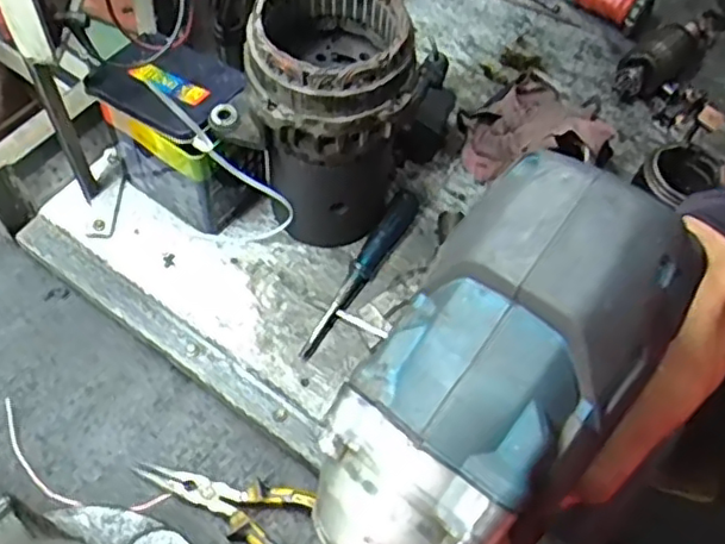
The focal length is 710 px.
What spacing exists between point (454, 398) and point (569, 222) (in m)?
0.050

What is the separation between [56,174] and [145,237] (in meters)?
0.110

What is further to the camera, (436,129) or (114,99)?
(436,129)

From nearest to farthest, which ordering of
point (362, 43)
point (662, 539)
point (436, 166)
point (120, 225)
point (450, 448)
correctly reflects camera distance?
1. point (450, 448)
2. point (362, 43)
3. point (120, 225)
4. point (436, 166)
5. point (662, 539)

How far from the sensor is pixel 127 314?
0.659 metres

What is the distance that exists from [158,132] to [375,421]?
1.562 feet

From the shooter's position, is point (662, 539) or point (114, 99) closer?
point (114, 99)

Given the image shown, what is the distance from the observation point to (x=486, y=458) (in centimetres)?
17.0

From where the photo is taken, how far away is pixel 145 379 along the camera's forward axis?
0.655 metres

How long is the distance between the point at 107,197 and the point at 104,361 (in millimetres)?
168

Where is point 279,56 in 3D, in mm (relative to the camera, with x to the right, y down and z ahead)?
(-60, -154, 502)

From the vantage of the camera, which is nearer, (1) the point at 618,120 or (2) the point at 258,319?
(2) the point at 258,319

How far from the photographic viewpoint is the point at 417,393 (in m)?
0.178

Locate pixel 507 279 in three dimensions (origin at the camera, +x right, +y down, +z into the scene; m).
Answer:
(0.035, 0.002, 0.173)

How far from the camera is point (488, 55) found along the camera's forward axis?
87.1 cm

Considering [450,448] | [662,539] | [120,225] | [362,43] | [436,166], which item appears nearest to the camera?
[450,448]

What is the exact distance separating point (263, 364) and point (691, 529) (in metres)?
1.255

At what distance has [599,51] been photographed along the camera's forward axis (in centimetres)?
88.5

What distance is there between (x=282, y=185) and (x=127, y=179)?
18.4 cm

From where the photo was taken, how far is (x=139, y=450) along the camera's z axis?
618 mm

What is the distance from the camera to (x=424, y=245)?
0.714 metres

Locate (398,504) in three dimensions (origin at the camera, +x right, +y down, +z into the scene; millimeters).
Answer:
(9, 57, 176)

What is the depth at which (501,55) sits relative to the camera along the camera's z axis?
87.0 cm
